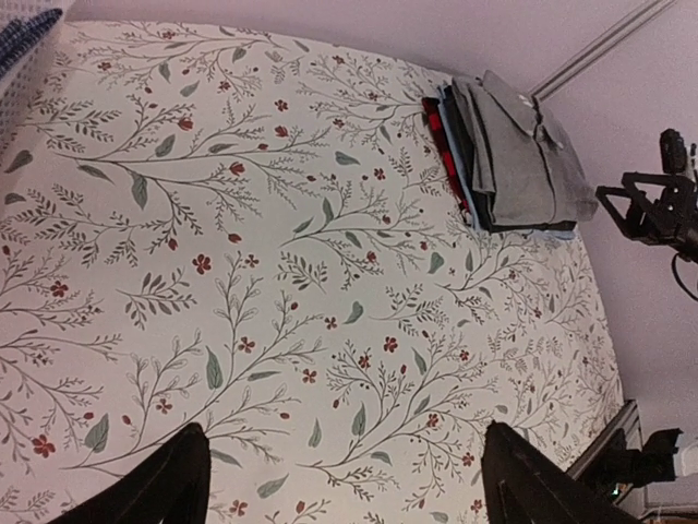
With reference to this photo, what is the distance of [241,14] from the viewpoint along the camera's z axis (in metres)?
0.415

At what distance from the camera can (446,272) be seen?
0.437m

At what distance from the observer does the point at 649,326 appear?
0.577m

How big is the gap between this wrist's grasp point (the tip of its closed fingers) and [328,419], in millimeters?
237

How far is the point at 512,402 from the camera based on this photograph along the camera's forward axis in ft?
1.385

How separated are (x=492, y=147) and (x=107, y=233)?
0.435 metres

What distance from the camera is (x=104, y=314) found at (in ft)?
0.826

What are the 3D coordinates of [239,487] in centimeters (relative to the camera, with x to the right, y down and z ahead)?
(-8.6, 18.7, 25.5)

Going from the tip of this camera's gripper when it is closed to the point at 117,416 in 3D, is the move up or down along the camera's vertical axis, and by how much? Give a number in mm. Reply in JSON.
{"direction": "down", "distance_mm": 70}

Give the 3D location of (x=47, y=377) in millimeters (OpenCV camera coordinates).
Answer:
(-230, 92, 213)

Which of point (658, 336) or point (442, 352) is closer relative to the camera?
point (442, 352)

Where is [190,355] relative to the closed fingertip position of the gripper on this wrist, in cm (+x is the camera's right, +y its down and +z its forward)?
(-12.6, 2.7, 18.2)

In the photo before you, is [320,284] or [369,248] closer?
[320,284]

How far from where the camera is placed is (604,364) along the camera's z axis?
1.872 ft

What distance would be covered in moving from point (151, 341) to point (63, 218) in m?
0.132

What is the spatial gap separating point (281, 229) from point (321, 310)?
0.281 ft

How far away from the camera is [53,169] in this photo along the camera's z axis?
260 millimetres

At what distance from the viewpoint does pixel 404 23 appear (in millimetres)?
496

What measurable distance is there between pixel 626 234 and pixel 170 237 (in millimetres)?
523

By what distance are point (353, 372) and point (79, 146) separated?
340 mm

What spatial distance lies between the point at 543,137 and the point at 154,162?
50.3cm

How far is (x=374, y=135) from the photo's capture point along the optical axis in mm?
458

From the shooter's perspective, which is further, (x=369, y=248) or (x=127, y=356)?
(x=369, y=248)

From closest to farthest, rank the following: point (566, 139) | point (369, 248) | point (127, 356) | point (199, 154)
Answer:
point (127, 356), point (199, 154), point (369, 248), point (566, 139)

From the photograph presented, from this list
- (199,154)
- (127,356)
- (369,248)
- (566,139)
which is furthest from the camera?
(566,139)

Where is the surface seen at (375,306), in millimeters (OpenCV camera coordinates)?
(30, 50, 374)

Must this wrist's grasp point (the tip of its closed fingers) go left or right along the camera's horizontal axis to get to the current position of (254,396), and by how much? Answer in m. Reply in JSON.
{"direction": "left", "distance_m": 0.076}
